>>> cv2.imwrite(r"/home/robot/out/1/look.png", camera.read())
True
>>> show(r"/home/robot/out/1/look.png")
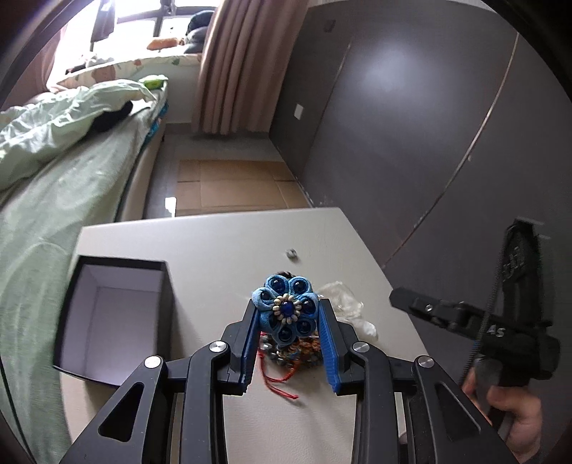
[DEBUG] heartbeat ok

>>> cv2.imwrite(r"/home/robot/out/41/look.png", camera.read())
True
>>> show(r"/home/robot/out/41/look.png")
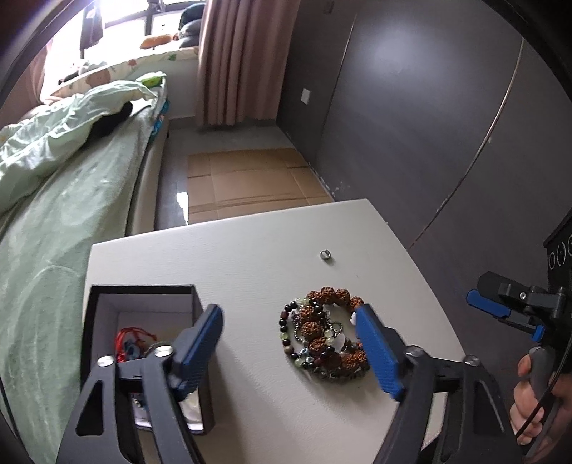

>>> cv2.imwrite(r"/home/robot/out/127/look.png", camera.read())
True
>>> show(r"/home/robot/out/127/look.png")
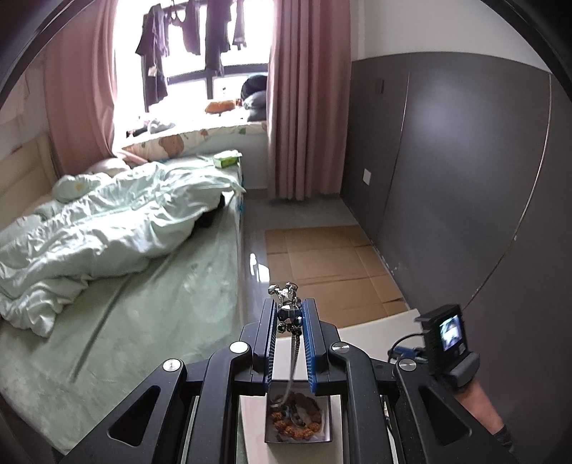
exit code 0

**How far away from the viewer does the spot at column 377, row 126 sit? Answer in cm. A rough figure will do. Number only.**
108

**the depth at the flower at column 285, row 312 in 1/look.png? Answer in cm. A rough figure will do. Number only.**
11

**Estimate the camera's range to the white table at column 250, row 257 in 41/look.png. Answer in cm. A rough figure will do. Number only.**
25

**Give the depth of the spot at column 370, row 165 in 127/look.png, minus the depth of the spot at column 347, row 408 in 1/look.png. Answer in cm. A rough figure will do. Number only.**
108

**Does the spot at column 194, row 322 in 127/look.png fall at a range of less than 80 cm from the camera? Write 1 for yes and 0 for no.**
1

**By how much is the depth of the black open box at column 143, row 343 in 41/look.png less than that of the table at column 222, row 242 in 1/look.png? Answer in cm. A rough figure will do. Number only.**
12

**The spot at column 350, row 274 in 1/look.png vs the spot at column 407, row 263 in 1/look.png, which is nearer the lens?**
spot at column 350, row 274 in 1/look.png

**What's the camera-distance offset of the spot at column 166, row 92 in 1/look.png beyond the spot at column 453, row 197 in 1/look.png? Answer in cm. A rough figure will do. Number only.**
51

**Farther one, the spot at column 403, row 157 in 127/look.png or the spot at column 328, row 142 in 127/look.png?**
spot at column 328, row 142 in 127/look.png

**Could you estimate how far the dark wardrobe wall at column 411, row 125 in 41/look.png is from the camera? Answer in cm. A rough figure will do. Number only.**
54

